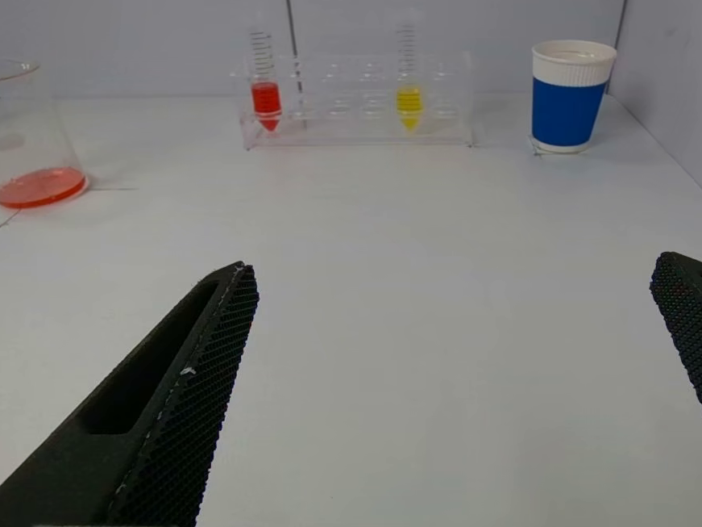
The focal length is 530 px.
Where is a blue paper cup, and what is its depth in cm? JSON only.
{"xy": [573, 64], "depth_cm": 45.7}
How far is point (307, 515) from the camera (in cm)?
22.4
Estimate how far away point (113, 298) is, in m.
0.344
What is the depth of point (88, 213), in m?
0.434
